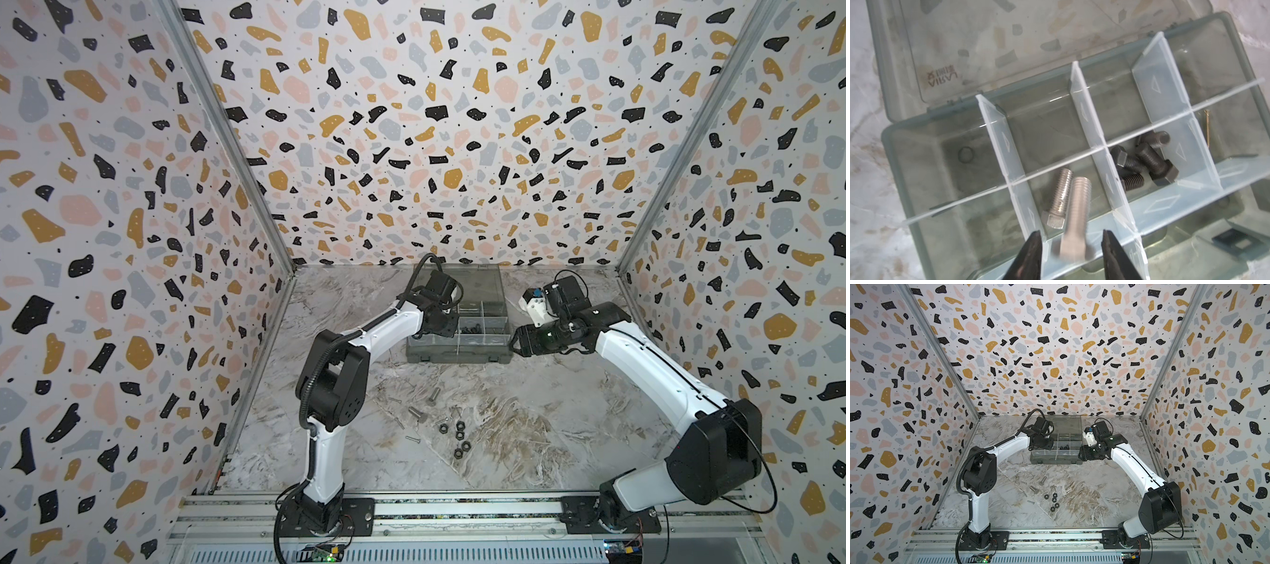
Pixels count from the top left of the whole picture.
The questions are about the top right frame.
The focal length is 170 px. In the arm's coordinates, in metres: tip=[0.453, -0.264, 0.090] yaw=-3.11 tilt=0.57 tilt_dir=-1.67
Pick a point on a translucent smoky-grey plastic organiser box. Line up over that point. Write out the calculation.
Translucent smoky-grey plastic organiser box: pixel (916, 158)
Going straight down, the gripper lands at: (1066, 215)
Error right in the picture ≈ -0.125 m
Error up in the picture ≈ 0.047 m
Picture right, in the arm's axes = (cos(yaw), sin(yaw)) = (cos(-3.11), sin(-3.11)) = (-1.000, -0.032)
Picture up, in the arm's axes = (-sin(yaw), cos(yaw)) = (0.032, -1.000)
Move = error right × picture right + error up × picture up = -0.125 × (-1.000, -0.032) + 0.047 × (0.032, -1.000) = (0.127, -0.043) m
Target = tip + move = (0.453, -0.264) + (0.127, -0.043) = (0.580, -0.307) m
Distance to move = √(0.127² + (-0.043)²) = 0.134 m
Lined up before the move (within 0.02 m)? 0.134 ≥ 0.02, so no
